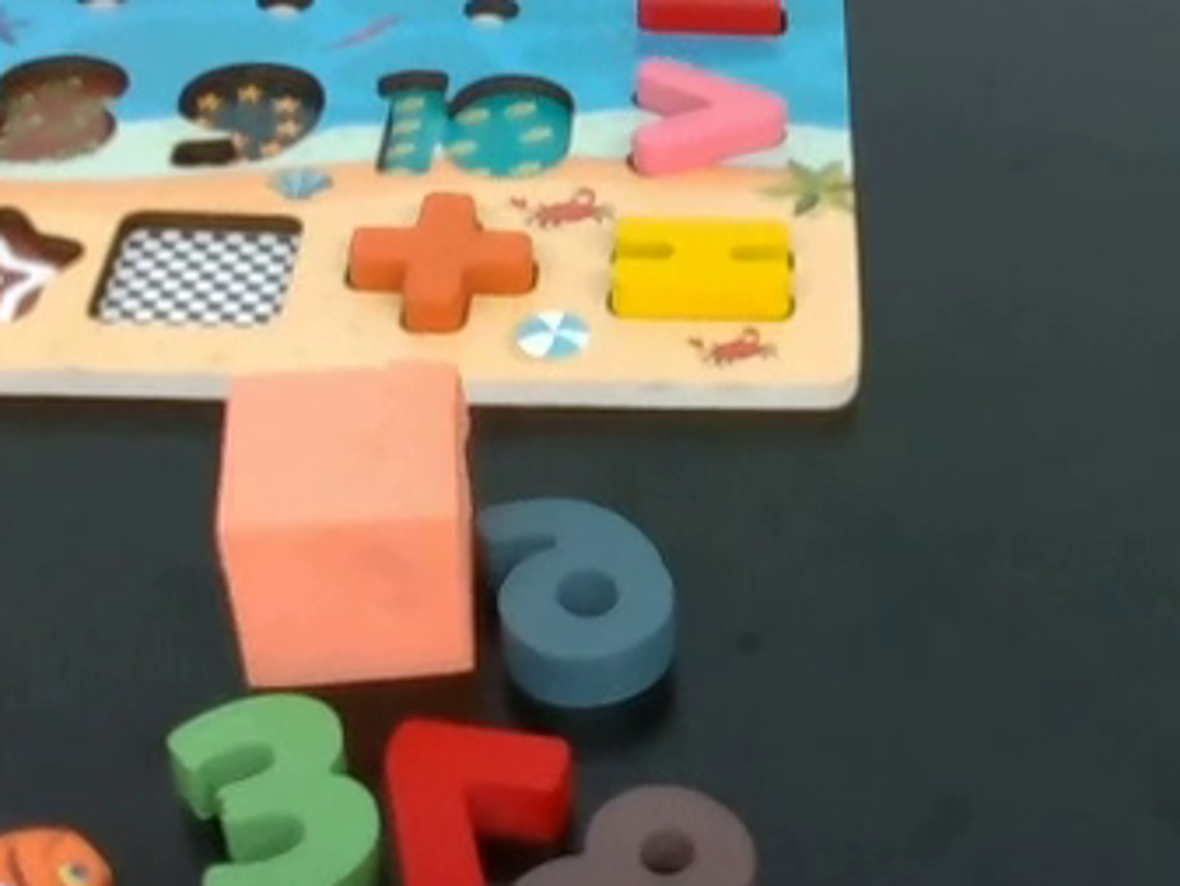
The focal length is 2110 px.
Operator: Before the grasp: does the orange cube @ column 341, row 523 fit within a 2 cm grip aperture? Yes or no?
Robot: No
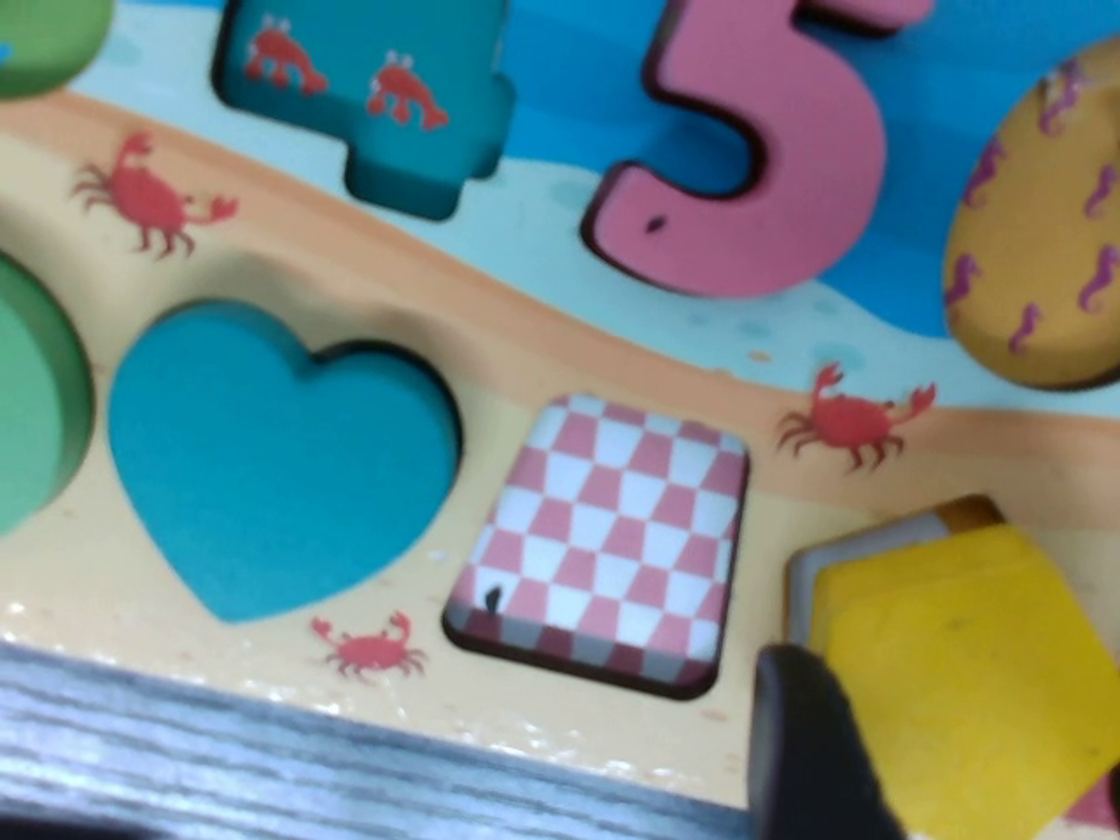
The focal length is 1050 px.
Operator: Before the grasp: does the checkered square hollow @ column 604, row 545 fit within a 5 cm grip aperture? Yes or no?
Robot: Yes
